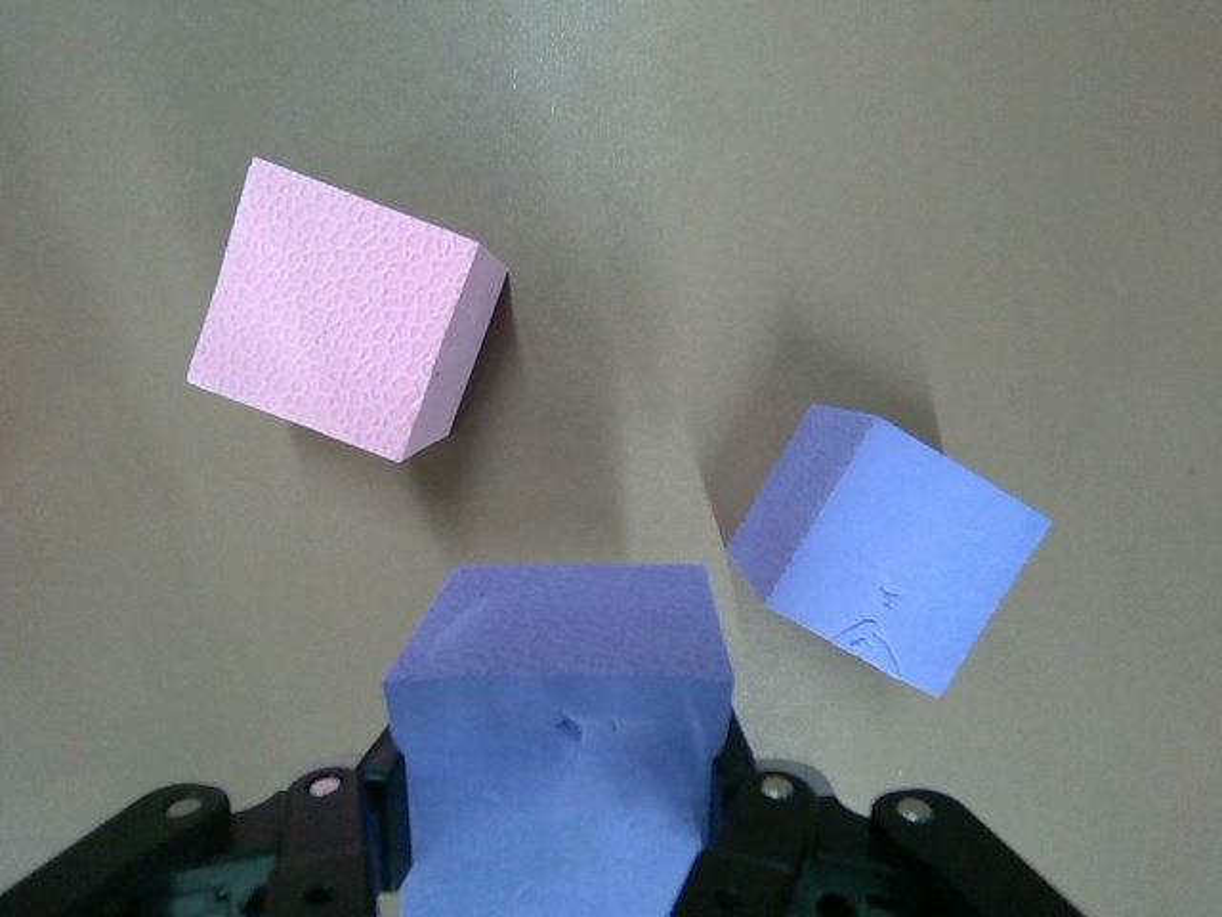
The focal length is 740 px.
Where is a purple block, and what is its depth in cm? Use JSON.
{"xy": [871, 539], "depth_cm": 20.4}
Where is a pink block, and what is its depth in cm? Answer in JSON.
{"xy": [350, 310], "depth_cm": 18.8}
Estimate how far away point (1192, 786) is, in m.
0.284
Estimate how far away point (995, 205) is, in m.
0.250
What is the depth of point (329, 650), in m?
0.266
